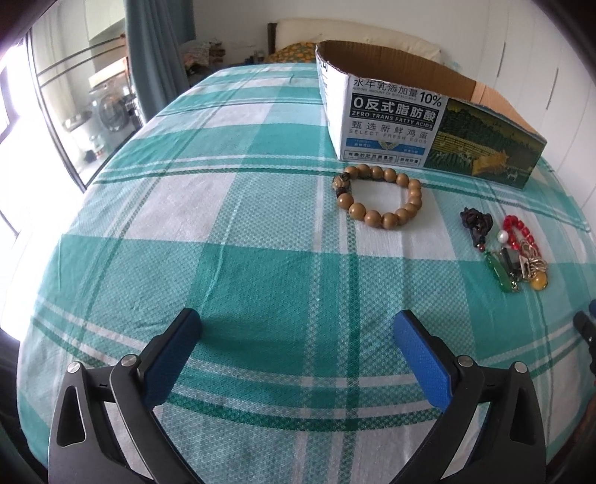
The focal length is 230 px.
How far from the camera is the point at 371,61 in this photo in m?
0.243

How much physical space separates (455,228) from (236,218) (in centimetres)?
16.4

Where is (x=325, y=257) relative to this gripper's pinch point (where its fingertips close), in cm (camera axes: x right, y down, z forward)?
(1.8, -2.9, 0.3)

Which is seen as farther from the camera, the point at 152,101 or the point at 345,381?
the point at 152,101

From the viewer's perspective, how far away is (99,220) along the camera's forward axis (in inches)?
6.08

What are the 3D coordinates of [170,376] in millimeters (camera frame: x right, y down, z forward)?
(-50, 52, 71)

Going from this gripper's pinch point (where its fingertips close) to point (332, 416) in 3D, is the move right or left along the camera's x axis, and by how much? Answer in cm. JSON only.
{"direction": "right", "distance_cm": 1.7}

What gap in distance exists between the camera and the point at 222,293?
11.9cm

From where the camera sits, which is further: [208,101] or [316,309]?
[208,101]

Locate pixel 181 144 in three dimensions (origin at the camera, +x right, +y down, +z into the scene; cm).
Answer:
(-12.8, -11.5, 21.9)

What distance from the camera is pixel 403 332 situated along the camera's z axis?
0.094 metres

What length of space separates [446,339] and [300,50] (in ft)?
7.104

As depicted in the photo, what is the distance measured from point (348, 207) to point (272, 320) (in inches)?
3.50

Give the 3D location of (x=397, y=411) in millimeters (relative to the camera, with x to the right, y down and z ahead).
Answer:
(49, 79, 81)

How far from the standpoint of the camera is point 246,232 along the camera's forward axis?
14.4cm

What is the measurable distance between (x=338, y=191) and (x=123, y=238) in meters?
0.167

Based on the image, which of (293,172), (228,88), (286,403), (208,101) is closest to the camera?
(286,403)

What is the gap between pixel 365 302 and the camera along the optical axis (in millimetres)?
117

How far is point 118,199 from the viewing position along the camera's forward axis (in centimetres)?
16.9

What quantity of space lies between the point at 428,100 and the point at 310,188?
0.406 ft

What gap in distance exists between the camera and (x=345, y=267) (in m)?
0.129

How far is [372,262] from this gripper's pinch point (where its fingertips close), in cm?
5.2

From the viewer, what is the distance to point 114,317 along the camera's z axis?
0.348ft

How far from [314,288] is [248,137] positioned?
0.177 m

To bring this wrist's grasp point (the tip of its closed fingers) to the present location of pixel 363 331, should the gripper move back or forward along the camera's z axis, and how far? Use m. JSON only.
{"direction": "back", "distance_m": 0.023}

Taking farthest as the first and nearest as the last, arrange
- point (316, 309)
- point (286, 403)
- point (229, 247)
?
point (229, 247)
point (316, 309)
point (286, 403)

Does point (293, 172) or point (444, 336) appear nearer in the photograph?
point (444, 336)
